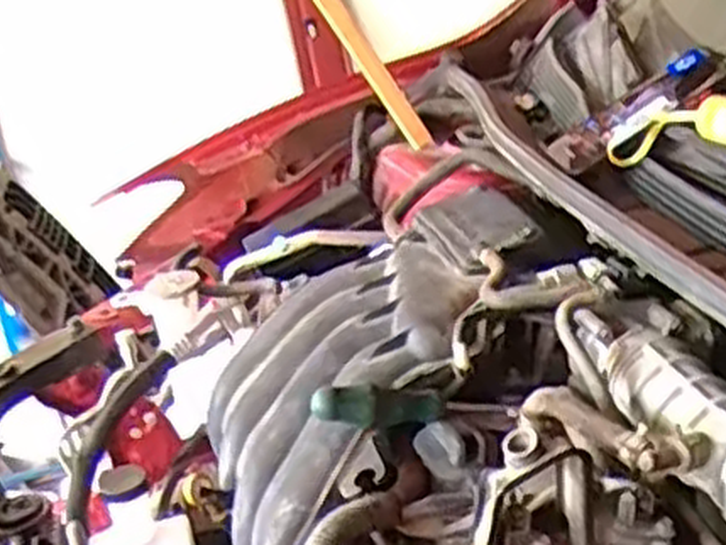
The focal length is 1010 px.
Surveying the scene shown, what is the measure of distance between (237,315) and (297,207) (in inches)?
7.06

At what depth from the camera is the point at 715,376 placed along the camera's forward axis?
0.707m

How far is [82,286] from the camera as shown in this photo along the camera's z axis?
2.235 metres

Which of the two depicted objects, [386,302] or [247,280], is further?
[247,280]

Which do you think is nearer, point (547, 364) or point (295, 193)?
point (547, 364)

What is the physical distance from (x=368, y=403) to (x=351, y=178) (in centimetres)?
57.9

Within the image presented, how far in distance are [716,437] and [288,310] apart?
0.406m

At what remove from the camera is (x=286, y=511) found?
2.288 ft

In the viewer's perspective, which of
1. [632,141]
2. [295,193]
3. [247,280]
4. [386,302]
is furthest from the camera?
[295,193]

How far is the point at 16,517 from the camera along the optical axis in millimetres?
796

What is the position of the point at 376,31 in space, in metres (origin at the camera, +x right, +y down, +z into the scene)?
(0.034, -0.603, 2.537)

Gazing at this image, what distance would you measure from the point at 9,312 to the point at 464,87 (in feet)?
4.300

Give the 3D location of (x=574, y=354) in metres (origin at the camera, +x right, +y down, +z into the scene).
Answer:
(0.157, 0.061, 0.751)

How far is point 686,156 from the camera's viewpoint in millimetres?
790

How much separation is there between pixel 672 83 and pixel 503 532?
399 millimetres

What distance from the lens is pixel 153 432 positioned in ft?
3.668

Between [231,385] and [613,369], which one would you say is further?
[231,385]

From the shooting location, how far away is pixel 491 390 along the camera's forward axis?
79.8 cm

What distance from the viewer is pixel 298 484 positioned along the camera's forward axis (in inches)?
28.02

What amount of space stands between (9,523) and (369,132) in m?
0.647

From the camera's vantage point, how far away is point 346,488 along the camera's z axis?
0.687m

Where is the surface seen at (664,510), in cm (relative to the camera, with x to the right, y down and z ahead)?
(20.6, 16.2, 69.1)

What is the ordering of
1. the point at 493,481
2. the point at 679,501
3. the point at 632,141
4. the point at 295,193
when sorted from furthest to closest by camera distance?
the point at 295,193
the point at 632,141
the point at 679,501
the point at 493,481
